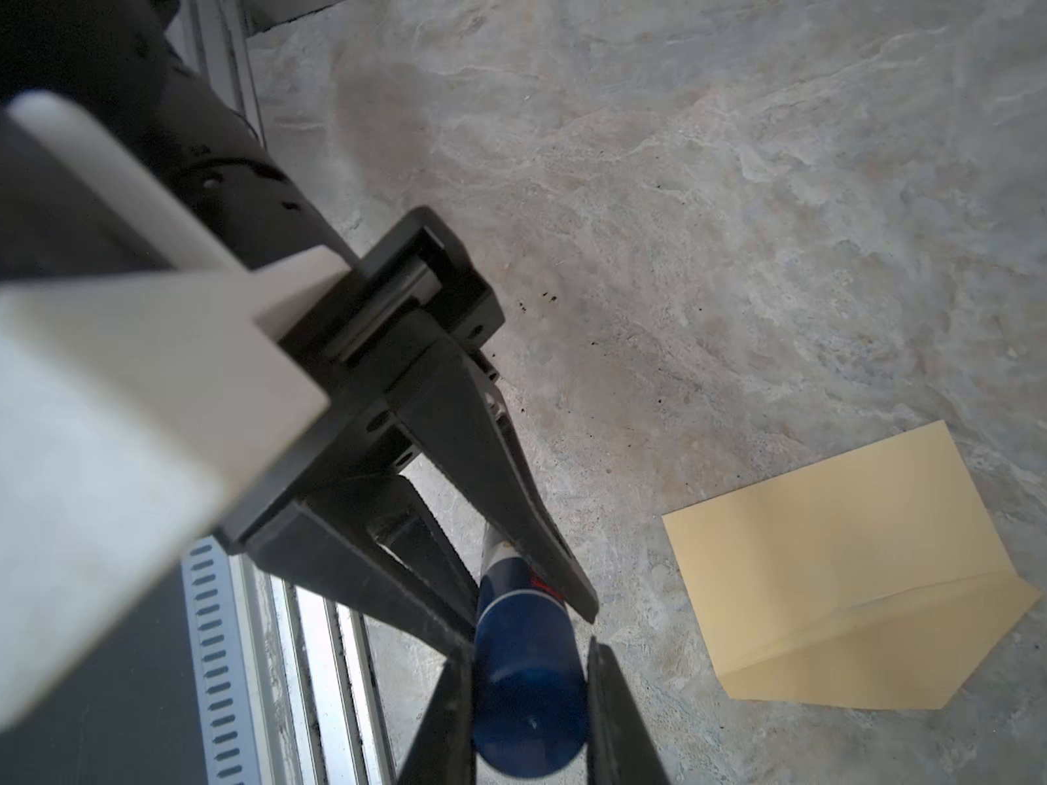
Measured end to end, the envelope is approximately 222 mm.
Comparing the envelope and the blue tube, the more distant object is the envelope.
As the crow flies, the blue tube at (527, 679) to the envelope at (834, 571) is 326 mm.
